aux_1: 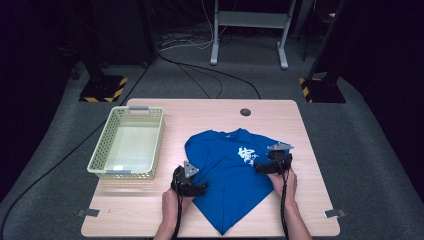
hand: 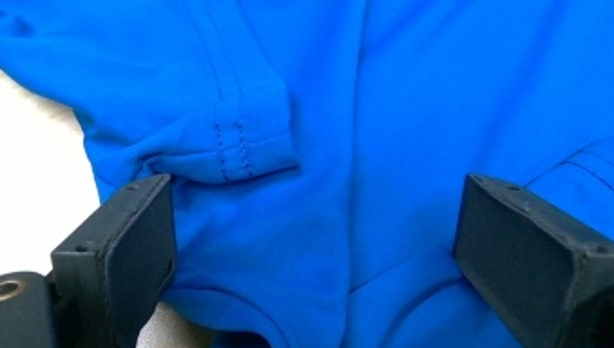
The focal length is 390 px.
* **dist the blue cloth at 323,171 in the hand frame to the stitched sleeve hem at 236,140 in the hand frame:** 3.2 cm.
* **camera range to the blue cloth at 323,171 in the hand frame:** 13.2 cm.
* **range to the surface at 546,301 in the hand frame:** 7.4 cm.
